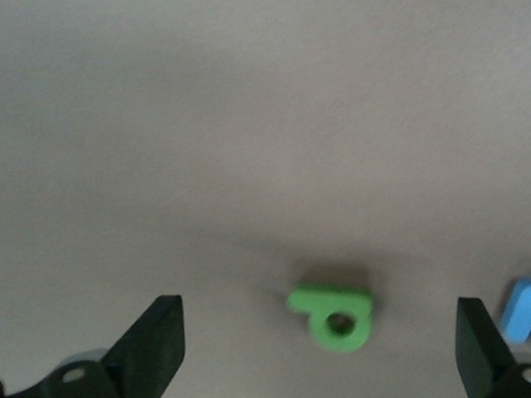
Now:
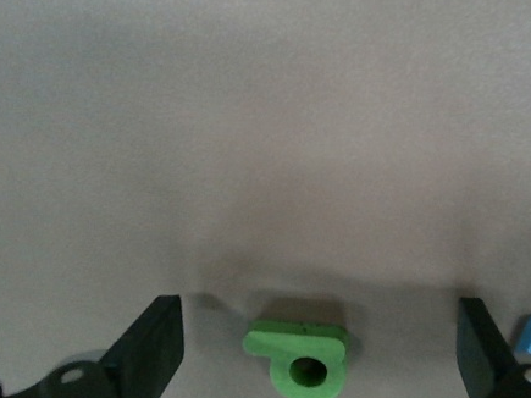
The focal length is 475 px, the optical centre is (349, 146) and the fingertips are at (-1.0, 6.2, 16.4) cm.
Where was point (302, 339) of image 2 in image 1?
[335, 298]
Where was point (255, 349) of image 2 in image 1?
[296, 307]
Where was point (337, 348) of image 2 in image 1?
[364, 305]
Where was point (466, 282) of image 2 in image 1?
[466, 254]
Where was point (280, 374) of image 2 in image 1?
[316, 327]
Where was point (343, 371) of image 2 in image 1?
[369, 324]
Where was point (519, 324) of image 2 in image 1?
[509, 285]
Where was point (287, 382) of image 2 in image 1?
[322, 334]
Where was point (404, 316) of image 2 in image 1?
[419, 279]
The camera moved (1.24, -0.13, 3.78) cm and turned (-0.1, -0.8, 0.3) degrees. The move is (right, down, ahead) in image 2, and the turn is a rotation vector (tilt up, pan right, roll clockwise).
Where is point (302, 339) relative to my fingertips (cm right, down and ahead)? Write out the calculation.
In image 1: (335, 298)
Lens distortion: small
Without the rotation = (335, 298) rotated by (0.1, 0.8, -0.3) degrees = (342, 297)
Disparity in y = 297 - 339 = -42 px
Pixels from centre = 297 - 146 = 151 px
Depth = (focal length * move down - pixels from centre * move ahead) / disparity = (475 * (-0.13) - 151 * 3.78) / (-42) = (-61.75 - 570.78) / (-42) = -632.53 / (-42) = 15.1 cm
Right of the camera = (x - centre x) * depth / focal length = (302 - 349) * 15.1 / 475 = -1.5 cm
Down from the camera = (y - centre y) * depth / focal length = (339 - 146) * 15.1 / 475 = 6.1 cm
From the fingertips = (right, down, depth) - fingertips = (-1.5, 6.1, 15.1) - (-1.0, 6.2, 16.4) = (-0.5, -0.1, -1.3) cm
Would the fingertips close on that exact spot? yes
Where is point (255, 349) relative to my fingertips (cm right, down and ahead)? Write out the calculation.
In image 1: (296, 307)
Lens distortion: small
Without the rotation = (296, 307) rotated by (0.1, 0.8, -0.3) degrees = (304, 306)
Disparity in x = 304 - 255 = 49 px
Pixels from centre = 304 - 349 = -45 px
Depth = (focal length * move right - pixels from centre * move ahead) / disparity = (475 * 1.24 - (-45) * 3.78) / 49 = (589 - (-170.1)) / 49 = 759.1 / 49 = 15.5 cm
Right of the camera = (x - centre x) * depth / focal length = (255 - 349) * 15.5 / 475 = -3.1 cm
Down from the camera = (y - centre y) * depth / focal length = (349 - 146) * 15.5 / 475 = 6.6 cm
From the fingertips = (right, down, depth) - fingertips = (-3.1, 6.6, 15.5) - (-1.0, 6.2, 16.4) = (-2.1, 0.4, -0.9) cm
Would the fingertips close on that exact spot? maybe
